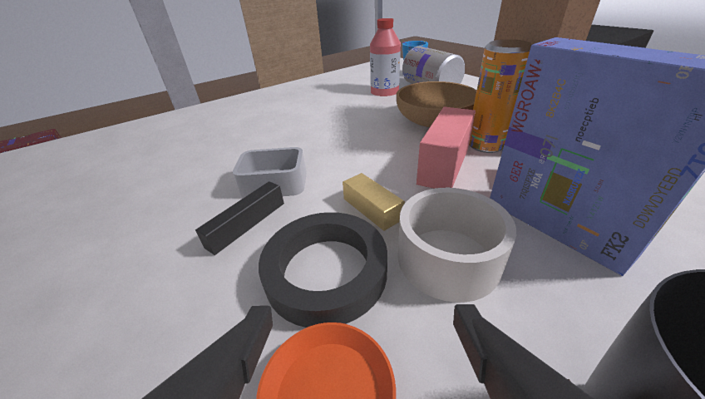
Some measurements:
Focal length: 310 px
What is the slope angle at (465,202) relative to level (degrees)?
90

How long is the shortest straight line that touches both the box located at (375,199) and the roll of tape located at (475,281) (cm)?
1.9

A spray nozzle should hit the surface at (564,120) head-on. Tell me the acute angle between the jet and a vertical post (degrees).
90

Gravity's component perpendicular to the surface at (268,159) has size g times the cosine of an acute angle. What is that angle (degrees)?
90

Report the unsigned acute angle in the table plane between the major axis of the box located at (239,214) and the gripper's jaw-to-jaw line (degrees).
55

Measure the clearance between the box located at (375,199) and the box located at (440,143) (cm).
5.6

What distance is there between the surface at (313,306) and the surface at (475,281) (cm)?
12.2

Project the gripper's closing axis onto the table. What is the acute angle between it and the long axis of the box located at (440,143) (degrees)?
64

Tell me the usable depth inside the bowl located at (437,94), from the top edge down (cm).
4.2

